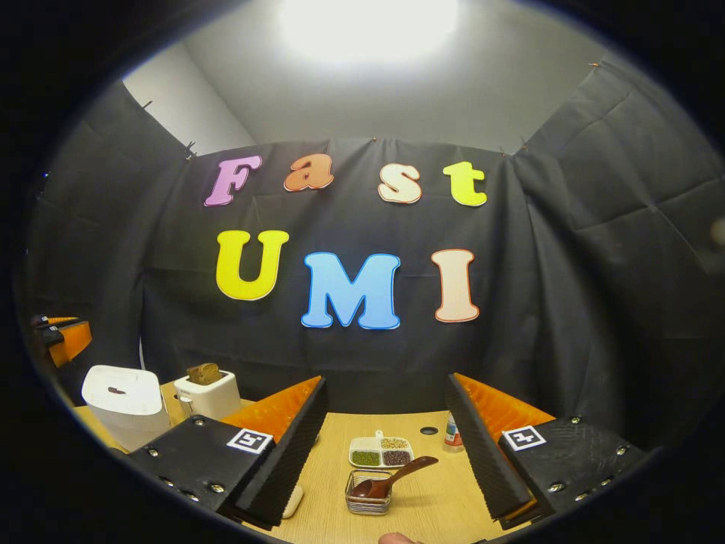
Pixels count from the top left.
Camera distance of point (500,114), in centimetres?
roughly 171.9 cm

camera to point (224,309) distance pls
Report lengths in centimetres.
roughly 87.9 cm

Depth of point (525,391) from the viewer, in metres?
roughly 0.612 m

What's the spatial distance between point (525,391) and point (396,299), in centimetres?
roughly 63.3 cm

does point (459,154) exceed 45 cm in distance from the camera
yes

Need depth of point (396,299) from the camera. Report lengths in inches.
roughly 34.4 in

